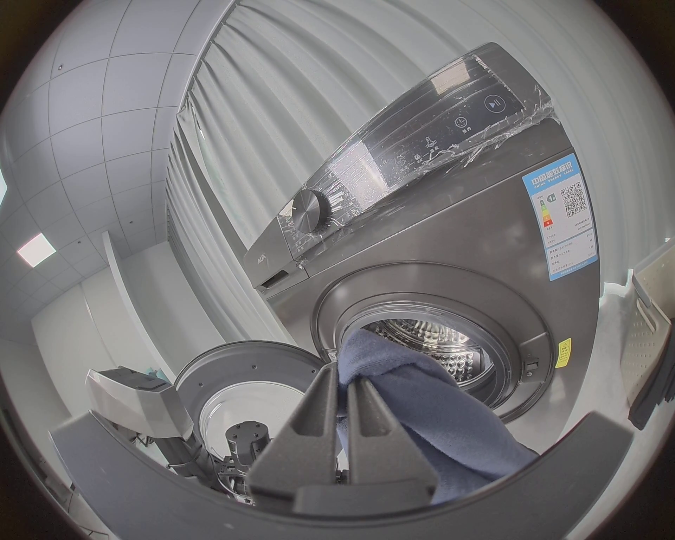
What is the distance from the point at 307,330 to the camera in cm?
41.3

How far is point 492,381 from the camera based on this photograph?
0.797ft

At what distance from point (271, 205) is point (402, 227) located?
3.485ft

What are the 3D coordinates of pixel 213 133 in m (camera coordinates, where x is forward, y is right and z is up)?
(1.049, -0.979, 1.066)

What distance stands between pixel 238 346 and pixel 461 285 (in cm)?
41.6

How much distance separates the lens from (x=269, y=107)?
0.781m

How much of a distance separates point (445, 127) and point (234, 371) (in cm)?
50.7

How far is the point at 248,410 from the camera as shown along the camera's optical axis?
31.3 cm

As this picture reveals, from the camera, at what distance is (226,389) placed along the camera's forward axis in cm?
31.1

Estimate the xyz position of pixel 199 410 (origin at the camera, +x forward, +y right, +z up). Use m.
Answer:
(0.281, -0.311, -0.317)

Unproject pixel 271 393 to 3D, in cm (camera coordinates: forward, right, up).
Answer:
(34.1, -14.8, -27.4)

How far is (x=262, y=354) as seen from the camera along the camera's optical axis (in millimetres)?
347

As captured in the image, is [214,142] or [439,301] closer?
[439,301]

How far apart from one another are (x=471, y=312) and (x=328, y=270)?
21.1 cm

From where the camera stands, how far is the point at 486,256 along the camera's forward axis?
0.157 metres

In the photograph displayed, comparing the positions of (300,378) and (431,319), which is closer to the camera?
(431,319)

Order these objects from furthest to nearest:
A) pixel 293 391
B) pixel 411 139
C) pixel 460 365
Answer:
pixel 460 365 → pixel 293 391 → pixel 411 139

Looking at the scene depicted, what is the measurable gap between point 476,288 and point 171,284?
4.370 metres

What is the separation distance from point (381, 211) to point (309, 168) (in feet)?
2.663

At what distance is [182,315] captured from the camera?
279.8 cm

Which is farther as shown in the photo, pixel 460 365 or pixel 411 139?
pixel 460 365

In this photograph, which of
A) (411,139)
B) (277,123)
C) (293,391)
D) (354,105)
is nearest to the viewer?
(411,139)

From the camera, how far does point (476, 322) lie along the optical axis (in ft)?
0.650
